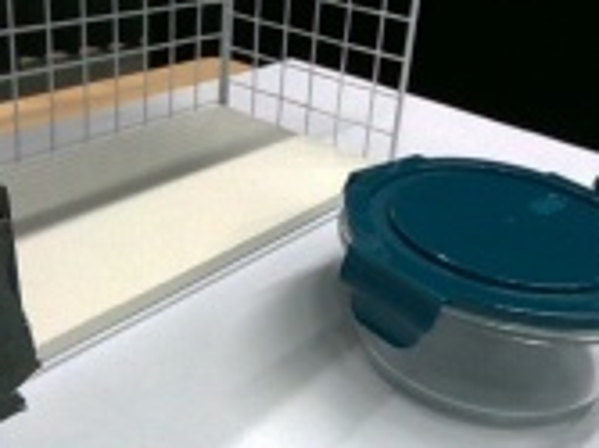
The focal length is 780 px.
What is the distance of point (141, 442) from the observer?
0.985 feet

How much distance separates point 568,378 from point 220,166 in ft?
0.866

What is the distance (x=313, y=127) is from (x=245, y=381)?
0.979 feet

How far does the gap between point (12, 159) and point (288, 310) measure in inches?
7.98

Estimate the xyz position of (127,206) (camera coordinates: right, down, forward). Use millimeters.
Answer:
(-95, -10, 436)

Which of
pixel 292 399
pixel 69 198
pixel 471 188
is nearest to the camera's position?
pixel 292 399

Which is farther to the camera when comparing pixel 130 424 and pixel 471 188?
pixel 471 188

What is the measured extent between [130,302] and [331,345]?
0.311 feet

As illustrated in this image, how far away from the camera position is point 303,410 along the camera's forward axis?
0.325m

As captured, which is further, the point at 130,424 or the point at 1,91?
the point at 1,91

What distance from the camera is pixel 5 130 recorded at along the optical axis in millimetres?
509

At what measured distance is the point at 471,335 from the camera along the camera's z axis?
11.89 inches

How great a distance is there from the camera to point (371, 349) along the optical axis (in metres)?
0.354

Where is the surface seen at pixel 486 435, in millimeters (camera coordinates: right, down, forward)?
(77, 87, 323)

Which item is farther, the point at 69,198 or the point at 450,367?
the point at 69,198

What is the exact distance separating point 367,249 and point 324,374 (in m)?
0.064

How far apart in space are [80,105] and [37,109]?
3.1 centimetres

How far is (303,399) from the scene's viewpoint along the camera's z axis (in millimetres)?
331

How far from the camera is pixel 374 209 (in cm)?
35.5

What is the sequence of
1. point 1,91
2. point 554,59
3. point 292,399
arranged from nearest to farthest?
1. point 292,399
2. point 1,91
3. point 554,59

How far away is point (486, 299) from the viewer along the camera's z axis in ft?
0.976

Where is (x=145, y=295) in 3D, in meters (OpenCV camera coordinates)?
(-0.072, 0.033, 0.367)

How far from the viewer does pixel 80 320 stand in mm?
341
